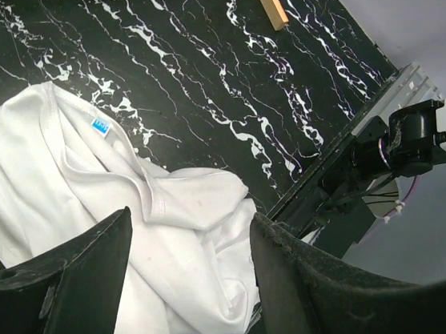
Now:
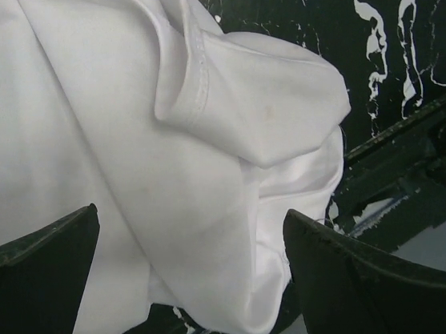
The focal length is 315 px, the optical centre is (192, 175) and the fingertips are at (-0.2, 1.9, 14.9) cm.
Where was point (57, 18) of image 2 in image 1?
[90, 192]
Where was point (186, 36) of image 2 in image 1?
[148, 183]
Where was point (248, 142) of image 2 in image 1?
[193, 220]
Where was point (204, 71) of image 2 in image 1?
[160, 194]
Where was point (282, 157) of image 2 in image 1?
[213, 223]
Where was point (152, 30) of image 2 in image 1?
[133, 184]
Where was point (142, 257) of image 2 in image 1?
[157, 298]
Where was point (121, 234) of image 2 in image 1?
[143, 288]
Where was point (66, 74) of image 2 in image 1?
[98, 215]
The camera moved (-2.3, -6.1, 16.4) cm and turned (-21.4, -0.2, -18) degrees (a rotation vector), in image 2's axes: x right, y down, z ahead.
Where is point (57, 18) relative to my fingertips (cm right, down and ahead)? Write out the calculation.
Same point in image 1: (90, 192)
Lens distortion: small
Without the rotation = (90, 192) rotated by (21.4, 0.2, 18) degrees = (103, 37)
Disparity in x = 103 - 57 = 46 px
Pixels from centre = 103 - 192 = -89 px
Depth = (focal length * move right - pixels from centre * move ahead) / disparity = (315 * (-2.3) - (-89) * 16.4) / 46 = (-724.5 - (-1459.6)) / 46 = 735.1 / 46 = 16.0 cm
Right of the camera: about -7.0 cm
Down from the camera: about -8.1 cm
From the fingertips = (right, down, depth) - fingertips = (-7.0, -8.1, 16.0) - (-0.2, 1.9, 14.9) = (-6.8, -10.0, 1.1) cm
Between the fingers? no
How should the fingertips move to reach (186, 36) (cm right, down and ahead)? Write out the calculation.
Same point in image 1: (148, 183)
Lens distortion: small
Without the rotation = (148, 183) rotated by (21.4, 0.2, 18) degrees = (165, 47)
Disparity in x = 165 - 186 = -21 px
Pixels from centre = 165 - 192 = -27 px
Depth = (focal length * move right - pixels from centre * move ahead) / disparity = (315 * (-2.3) - (-27) * 16.4) / (-21) = (-724.5 - (-442.8)) / (-21) = -281.7 / (-21) = 13.4 cm
Right of the camera = (x - centre x) * depth / focal length = (186 - 192) * 13.4 / 315 = -0.3 cm
Down from the camera = (y - centre y) * depth / focal length = (36 - 175) * 13.4 / 315 = -5.9 cm
From the fingertips = (right, down, depth) - fingertips = (-0.3, -5.9, 13.4) - (-0.2, 1.9, 14.9) = (-0.1, -7.8, -1.5) cm
Between the fingers? no
